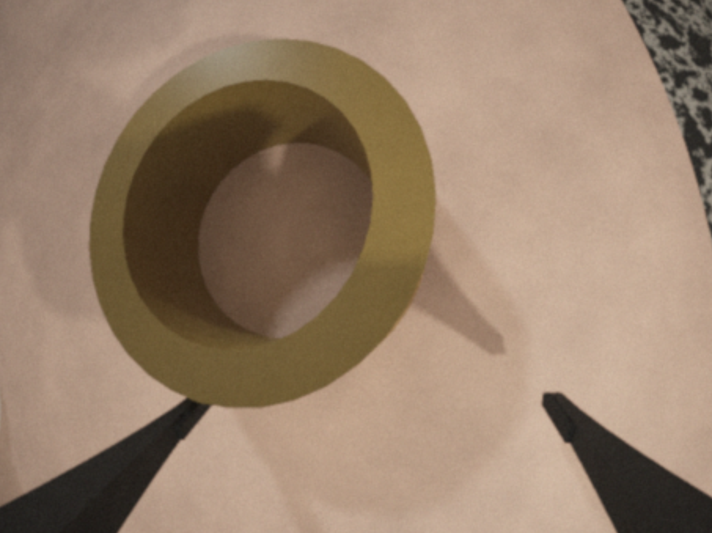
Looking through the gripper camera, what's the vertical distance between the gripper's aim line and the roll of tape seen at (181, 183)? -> 7.0 centimetres up
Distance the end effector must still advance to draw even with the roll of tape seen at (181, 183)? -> ~2.2 centimetres
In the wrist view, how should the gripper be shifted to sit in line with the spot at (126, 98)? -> 12.9 centimetres to the left and 12.0 centimetres up
